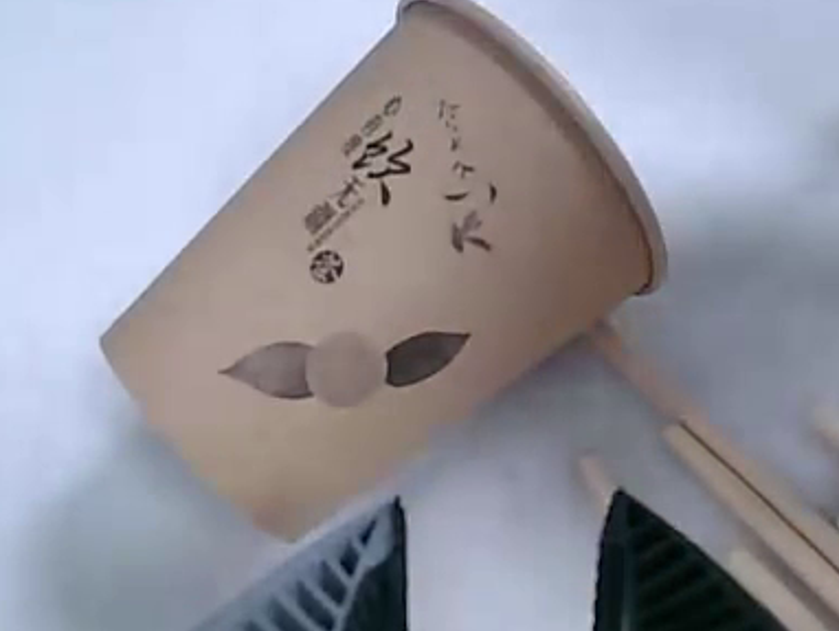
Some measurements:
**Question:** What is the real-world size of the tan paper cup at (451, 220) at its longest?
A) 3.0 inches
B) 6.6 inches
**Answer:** A

